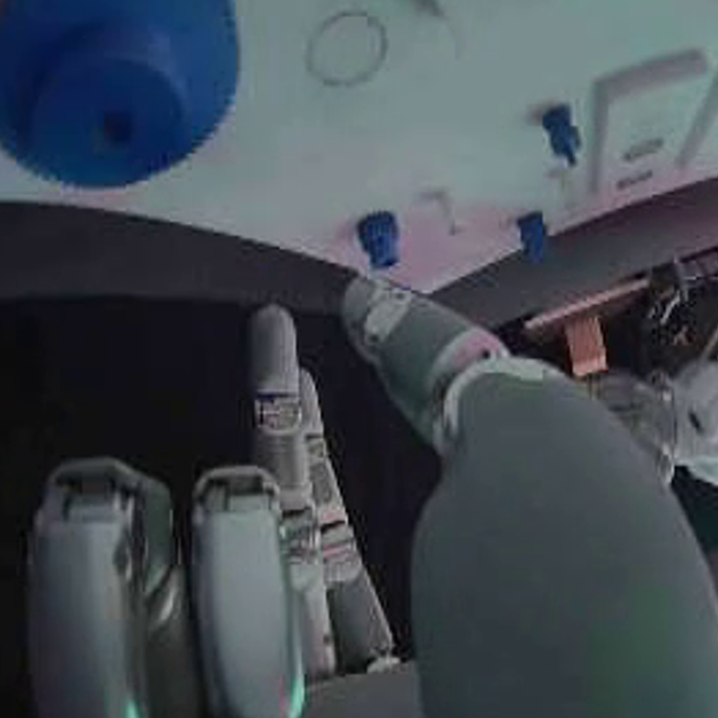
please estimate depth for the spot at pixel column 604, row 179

205 millimeters

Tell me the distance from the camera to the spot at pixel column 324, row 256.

233 millimeters

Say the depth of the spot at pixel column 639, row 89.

124 millimeters

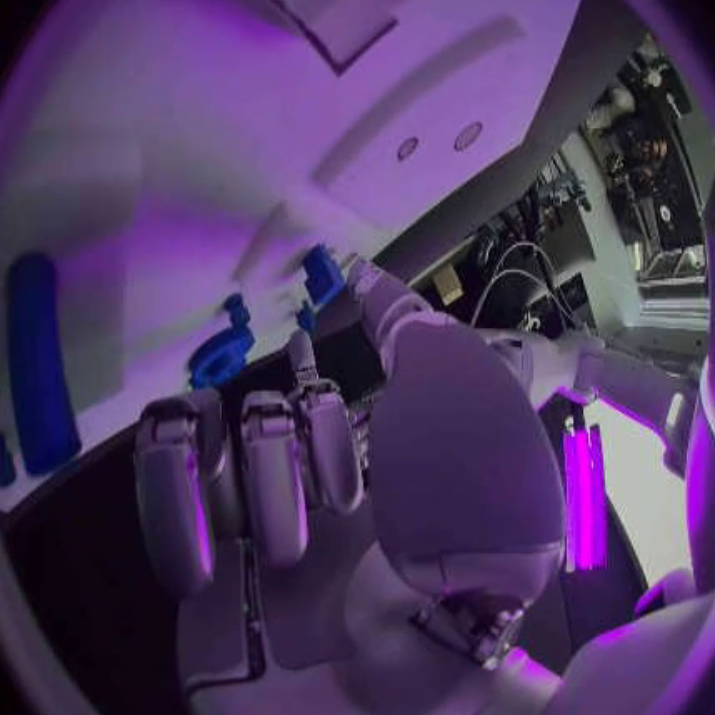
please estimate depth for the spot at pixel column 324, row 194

102 millimeters

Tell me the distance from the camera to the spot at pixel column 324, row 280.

136 millimeters

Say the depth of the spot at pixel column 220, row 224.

78 millimeters

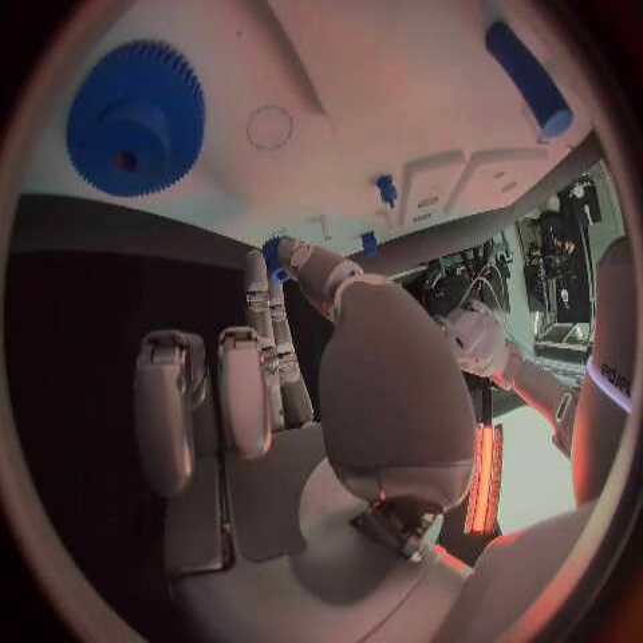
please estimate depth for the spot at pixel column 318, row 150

97 millimeters

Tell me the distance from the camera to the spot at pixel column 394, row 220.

214 millimeters

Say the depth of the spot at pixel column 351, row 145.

96 millimeters

